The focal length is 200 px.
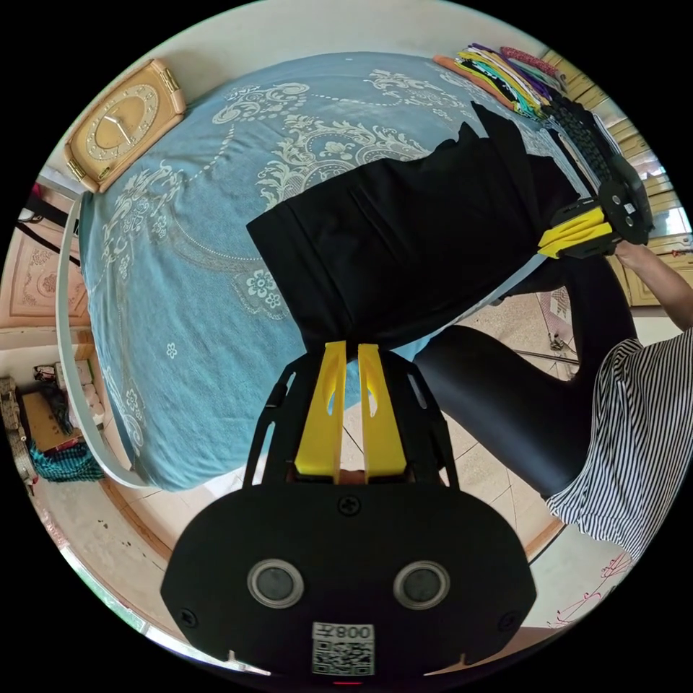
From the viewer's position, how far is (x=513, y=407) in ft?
0.62

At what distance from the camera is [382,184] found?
0.21 meters

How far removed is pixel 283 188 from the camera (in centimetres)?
22.7

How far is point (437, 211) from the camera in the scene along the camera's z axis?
0.22 m

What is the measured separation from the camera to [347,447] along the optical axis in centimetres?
84.7

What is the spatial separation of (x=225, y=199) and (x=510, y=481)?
1.95m

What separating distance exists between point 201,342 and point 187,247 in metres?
0.15

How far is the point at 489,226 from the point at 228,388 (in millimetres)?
437

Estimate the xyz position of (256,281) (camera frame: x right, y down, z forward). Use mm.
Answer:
(-120, -91, 233)

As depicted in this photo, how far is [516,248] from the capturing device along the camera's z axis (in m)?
0.23

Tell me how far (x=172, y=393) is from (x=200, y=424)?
6.6 cm

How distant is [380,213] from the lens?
0.21 meters

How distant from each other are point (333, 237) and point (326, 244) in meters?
0.01

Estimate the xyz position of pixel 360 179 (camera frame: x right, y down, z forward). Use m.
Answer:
(0.013, -0.230, 0.209)

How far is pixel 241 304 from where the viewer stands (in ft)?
0.76

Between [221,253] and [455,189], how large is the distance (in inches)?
13.77

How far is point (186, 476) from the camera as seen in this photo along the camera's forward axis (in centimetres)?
24.2

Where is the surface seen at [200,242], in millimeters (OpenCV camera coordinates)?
(-223, -164, 224)
